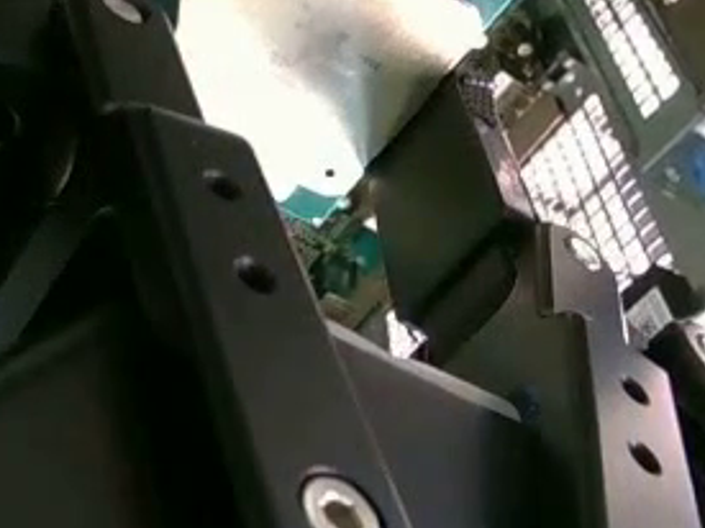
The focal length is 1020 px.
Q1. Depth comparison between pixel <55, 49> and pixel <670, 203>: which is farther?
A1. Pixel <670, 203>.

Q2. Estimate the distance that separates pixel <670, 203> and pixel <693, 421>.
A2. 14.8 centimetres.

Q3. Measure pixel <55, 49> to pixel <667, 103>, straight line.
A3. 18.2 centimetres.

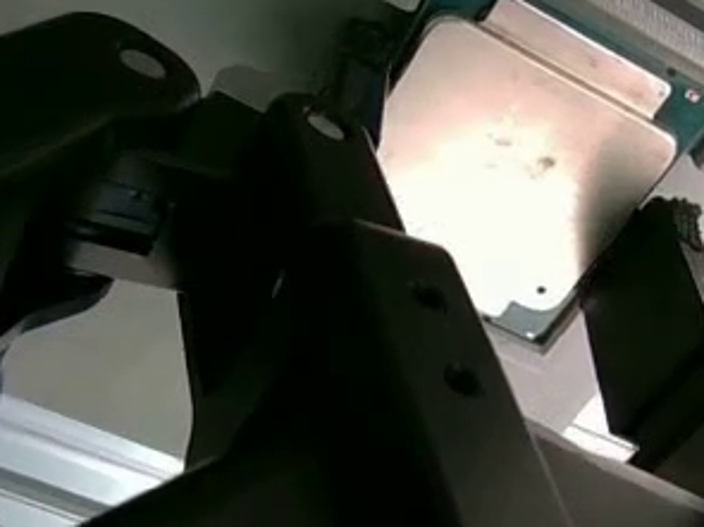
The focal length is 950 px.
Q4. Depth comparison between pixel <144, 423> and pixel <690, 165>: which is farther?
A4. Pixel <144, 423>.

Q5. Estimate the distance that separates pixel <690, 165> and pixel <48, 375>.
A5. 13.2 centimetres.

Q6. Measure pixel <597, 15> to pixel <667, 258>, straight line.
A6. 3.7 centimetres.

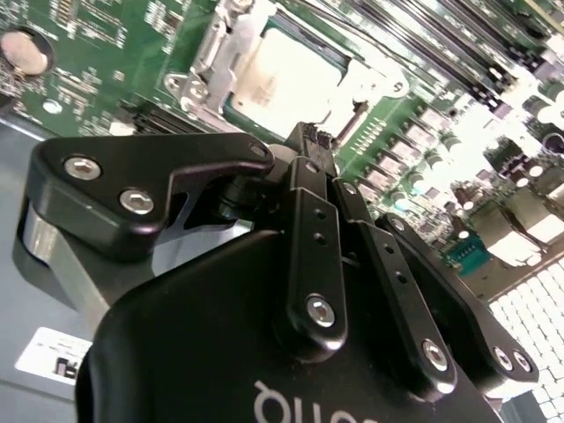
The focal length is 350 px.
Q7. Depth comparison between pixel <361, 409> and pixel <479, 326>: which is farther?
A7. Pixel <479, 326>.

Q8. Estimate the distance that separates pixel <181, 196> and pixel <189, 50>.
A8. 10.0 centimetres.

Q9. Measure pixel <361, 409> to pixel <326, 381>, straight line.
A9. 0.8 centimetres.

